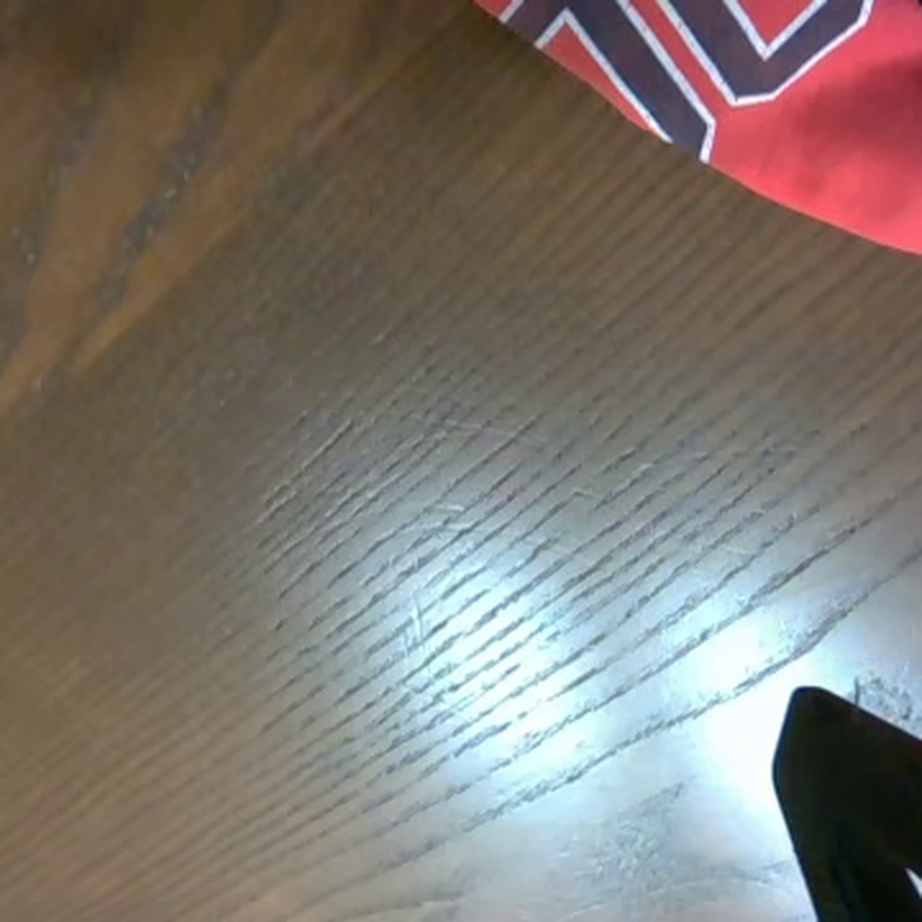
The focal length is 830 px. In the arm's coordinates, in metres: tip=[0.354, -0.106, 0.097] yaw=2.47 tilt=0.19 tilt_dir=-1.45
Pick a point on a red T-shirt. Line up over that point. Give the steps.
Red T-shirt: at (820, 93)
Going straight down, the gripper lands at: (425, 470)
Offset right in the picture ≈ 0.073 m
Offset up in the picture ≈ 0.081 m
Picture right, in the arm's axes = (cos(yaw), sin(yaw)) = (cos(2.47), sin(2.47)) = (-0.783, 0.622)
Picture up, in the arm's axes = (-sin(yaw), cos(yaw)) = (-0.622, -0.783)
Move = offset right × picture right + offset up × picture up = 0.073 × (-0.783, 0.622) + 0.081 × (-0.622, -0.783) = (-0.108, -0.018) m
Target = tip + move = (0.354, -0.106) + (-0.108, -0.018) = (0.246, -0.124) m
Length of the move = √((-0.108)² + (-0.018)²) = 0.109 m
Lined up already (within 0.02 m)? 0.109 ≥ 0.02, so no
